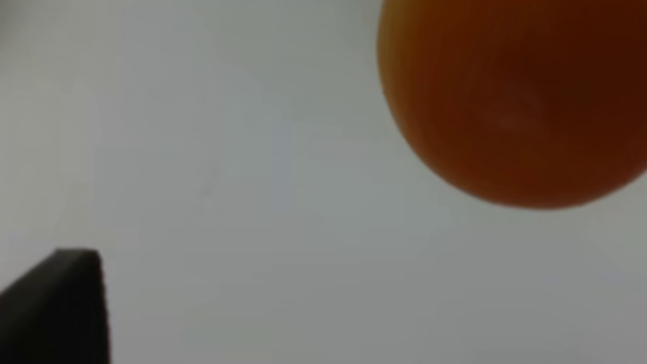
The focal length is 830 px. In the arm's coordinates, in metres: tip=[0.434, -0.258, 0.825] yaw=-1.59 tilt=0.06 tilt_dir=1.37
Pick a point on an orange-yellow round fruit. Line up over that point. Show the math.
Orange-yellow round fruit: at (539, 43)
Where the gripper would land: (395, 107)
Error right in the picture ~ 0.029 m
Error up in the picture ~ 0.019 m
Picture right, in the arm's axes = (cos(yaw), sin(yaw)) = (cos(-1.59), sin(-1.59)) = (-0.019, -1.000)
Picture up, in the arm's axes = (-sin(yaw), cos(yaw)) = (1.000, -0.019)
Move = error right * picture right + error up * picture up = 0.029 * (-0.019, -1.000) + 0.019 * (1.000, -0.019) = (0.018, -0.029) m
Target = tip + move = (0.434, -0.258) + (0.018, -0.029) = (0.452, -0.287) m
Length of the move = sqrt(0.018**2 + (-0.029)**2) = 0.034 m
Already lined up (within 0.02 m)? 0.034 >= 0.02, so no
